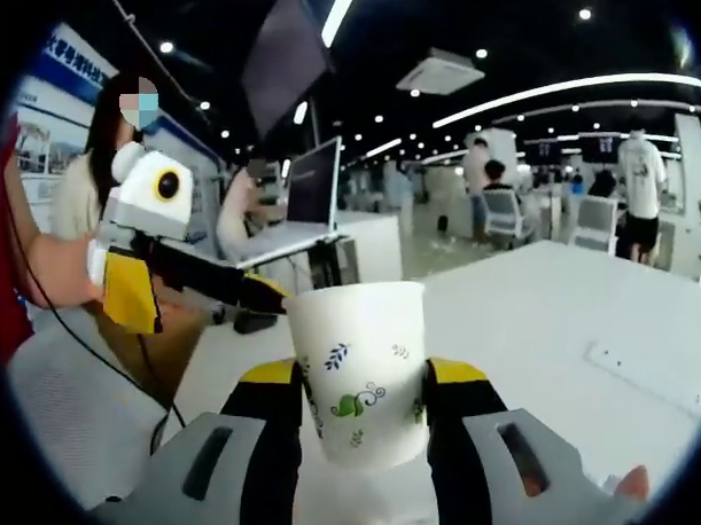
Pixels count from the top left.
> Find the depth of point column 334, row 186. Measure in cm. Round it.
57cm
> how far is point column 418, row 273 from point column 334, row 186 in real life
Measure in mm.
2563mm
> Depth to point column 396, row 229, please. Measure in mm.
2034mm
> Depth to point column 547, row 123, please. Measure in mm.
3149mm
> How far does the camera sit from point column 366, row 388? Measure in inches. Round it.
3in
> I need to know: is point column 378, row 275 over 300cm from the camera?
Nope
